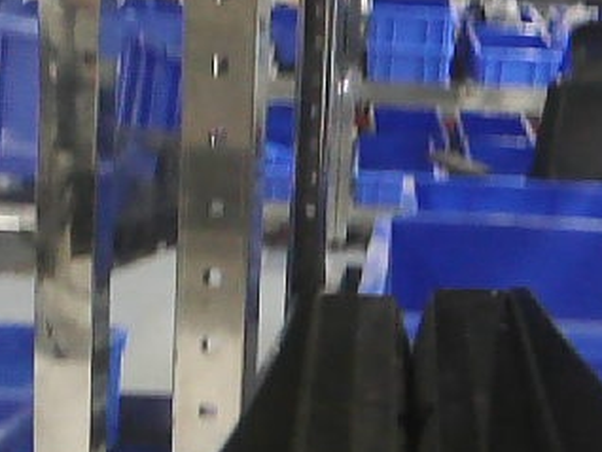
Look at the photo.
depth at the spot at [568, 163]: 226.2 centimeters
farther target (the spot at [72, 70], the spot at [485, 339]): the spot at [72, 70]
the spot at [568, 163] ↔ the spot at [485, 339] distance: 225.5 centimeters
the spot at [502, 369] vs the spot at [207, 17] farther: the spot at [207, 17]
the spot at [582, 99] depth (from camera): 221.5 centimeters
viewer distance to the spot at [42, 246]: 63.7 centimeters
